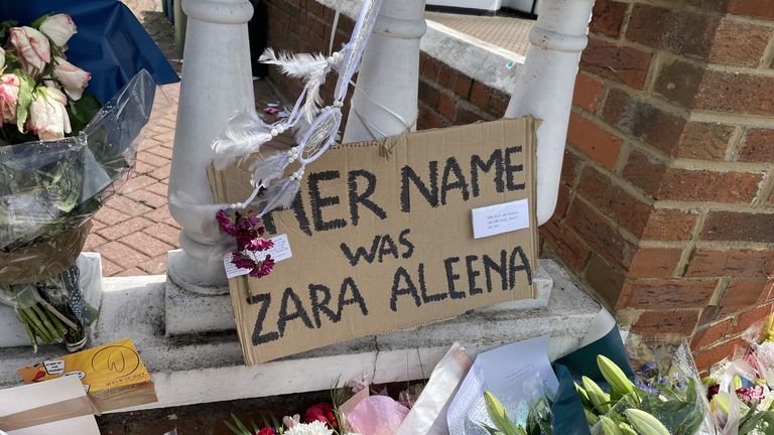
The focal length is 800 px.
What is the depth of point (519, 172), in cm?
151.4
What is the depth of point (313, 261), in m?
1.379
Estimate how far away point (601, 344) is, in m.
1.660
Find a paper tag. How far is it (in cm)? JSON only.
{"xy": [259, 256], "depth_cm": 129.9}
